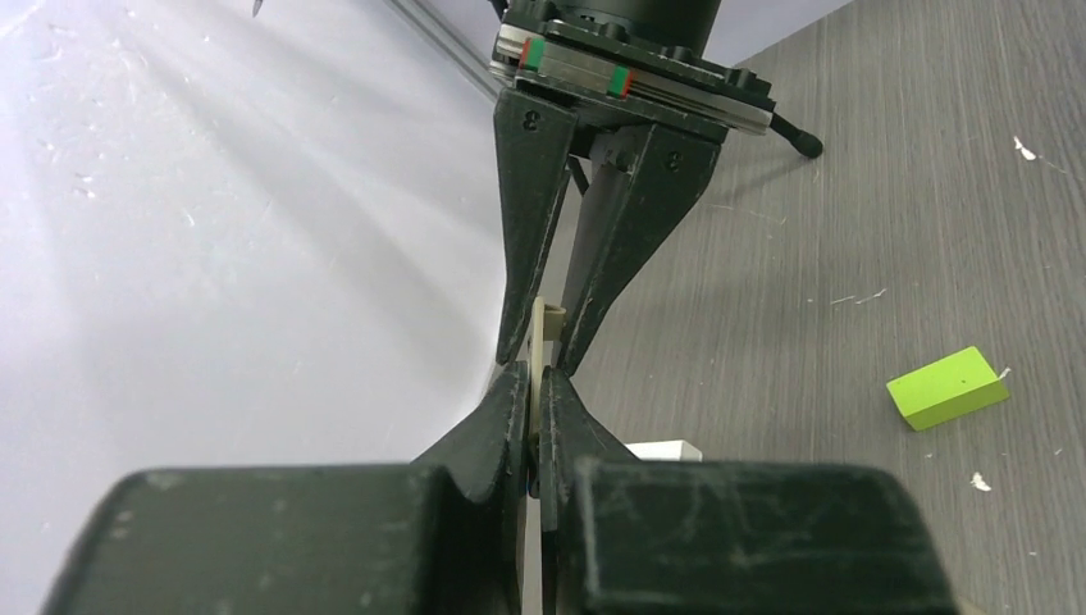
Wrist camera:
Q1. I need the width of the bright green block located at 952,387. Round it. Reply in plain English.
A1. For the bright green block located at 952,387, the width is 3 cm.

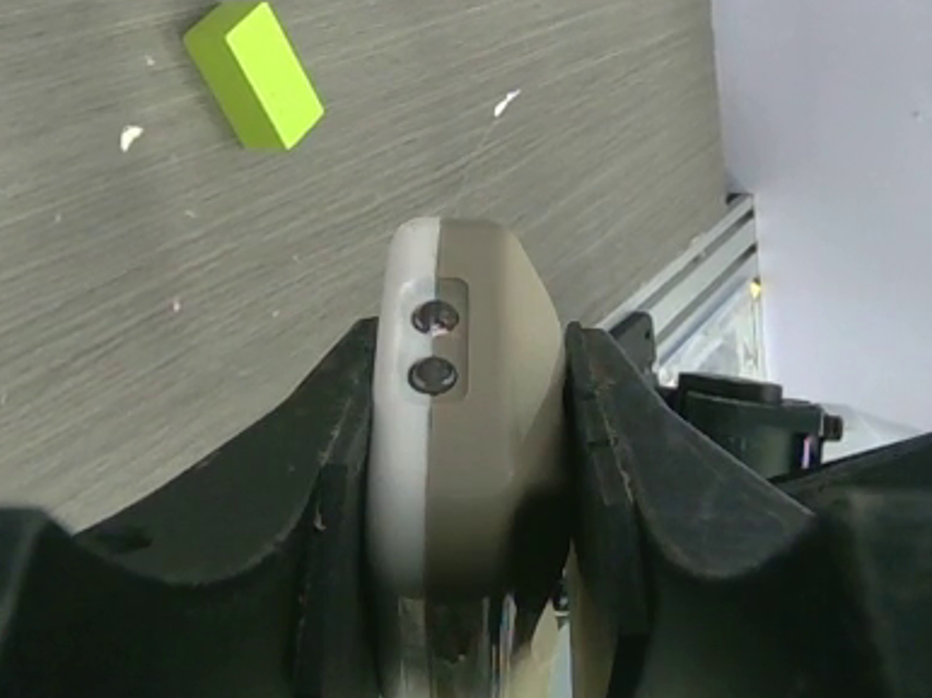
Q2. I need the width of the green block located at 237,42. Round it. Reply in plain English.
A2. For the green block located at 237,42, the width is 3 cm.

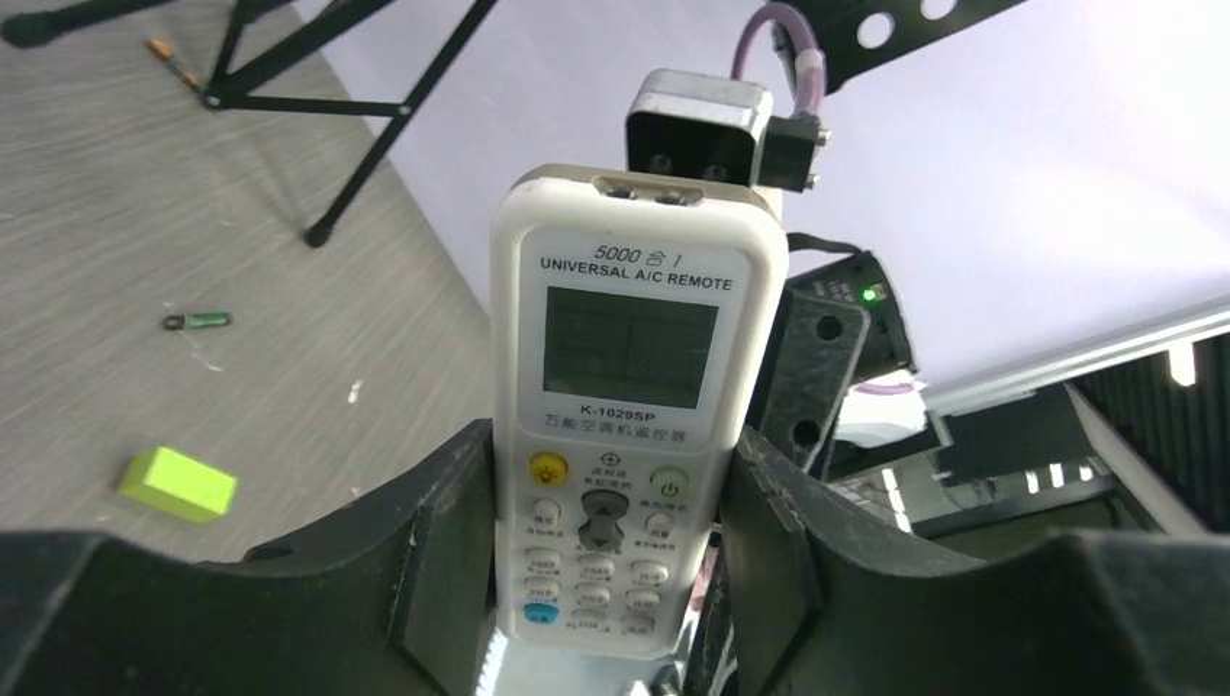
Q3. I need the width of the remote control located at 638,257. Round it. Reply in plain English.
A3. For the remote control located at 638,257, the width is 5 cm.

